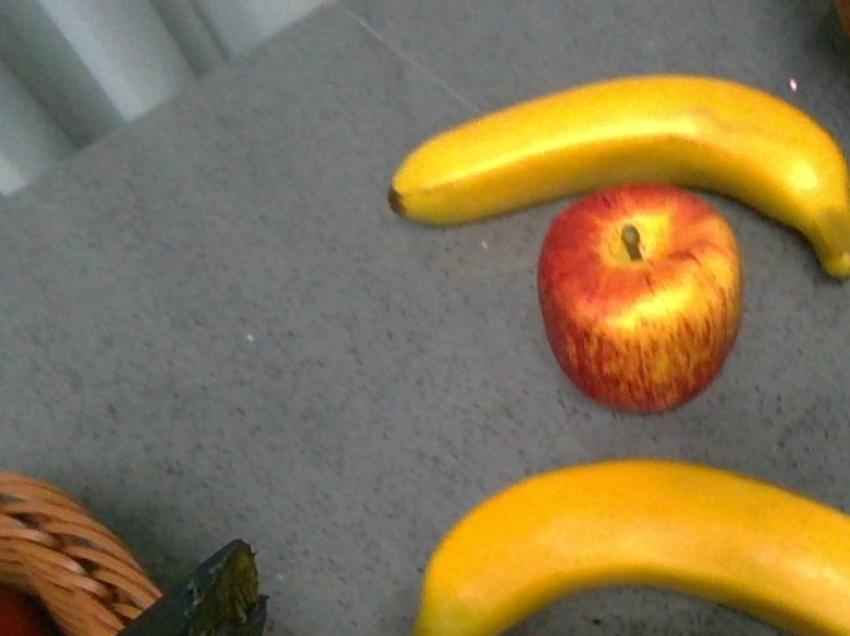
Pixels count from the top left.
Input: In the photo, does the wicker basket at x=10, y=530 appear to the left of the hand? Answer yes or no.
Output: Yes.
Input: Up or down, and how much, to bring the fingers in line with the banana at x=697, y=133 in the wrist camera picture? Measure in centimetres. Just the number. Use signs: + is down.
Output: -1.4
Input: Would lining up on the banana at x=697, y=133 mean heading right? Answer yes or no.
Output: Yes.
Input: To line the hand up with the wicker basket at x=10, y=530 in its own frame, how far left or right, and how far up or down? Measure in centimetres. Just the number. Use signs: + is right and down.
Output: (-14.4, 6.9)
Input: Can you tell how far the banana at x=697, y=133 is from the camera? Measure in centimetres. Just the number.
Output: 28.6
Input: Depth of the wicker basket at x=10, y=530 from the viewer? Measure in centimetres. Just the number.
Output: 20.9
